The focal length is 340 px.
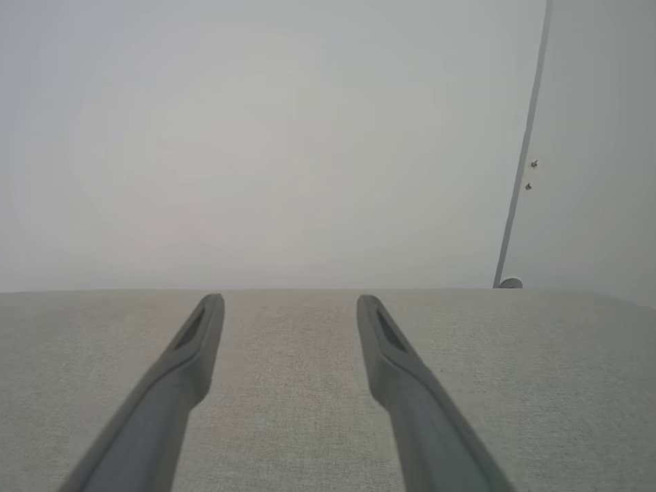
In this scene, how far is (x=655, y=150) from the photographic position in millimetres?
600

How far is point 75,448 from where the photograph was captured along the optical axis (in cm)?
23.0

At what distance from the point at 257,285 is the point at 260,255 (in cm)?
6.4

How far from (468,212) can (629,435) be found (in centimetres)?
38.1

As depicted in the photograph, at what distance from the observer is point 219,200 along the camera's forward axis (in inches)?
22.78

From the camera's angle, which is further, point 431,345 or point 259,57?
point 259,57

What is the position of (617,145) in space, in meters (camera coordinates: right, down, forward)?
(0.473, -0.165, 0.599)

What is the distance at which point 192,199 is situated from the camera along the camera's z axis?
1.897 ft

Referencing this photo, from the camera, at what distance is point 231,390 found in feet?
0.923

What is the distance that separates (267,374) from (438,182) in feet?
1.358

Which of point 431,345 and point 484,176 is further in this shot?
point 484,176

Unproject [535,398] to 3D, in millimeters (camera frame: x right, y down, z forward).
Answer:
(162, 120, 283)

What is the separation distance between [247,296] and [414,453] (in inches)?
15.51

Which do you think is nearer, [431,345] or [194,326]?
[194,326]

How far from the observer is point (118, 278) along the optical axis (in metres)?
0.638

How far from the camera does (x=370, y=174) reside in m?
0.563

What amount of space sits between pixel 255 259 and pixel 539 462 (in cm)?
48.9

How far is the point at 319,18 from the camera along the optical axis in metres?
0.475

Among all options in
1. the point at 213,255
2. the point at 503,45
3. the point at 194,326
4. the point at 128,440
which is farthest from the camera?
the point at 213,255

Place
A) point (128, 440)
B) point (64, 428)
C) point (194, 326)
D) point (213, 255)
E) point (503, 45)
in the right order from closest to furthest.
point (128, 440), point (194, 326), point (64, 428), point (503, 45), point (213, 255)

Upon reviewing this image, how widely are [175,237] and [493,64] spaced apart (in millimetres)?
576

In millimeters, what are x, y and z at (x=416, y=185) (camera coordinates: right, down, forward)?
(142, -98, 569)

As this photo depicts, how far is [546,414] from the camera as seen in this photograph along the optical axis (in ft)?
0.884
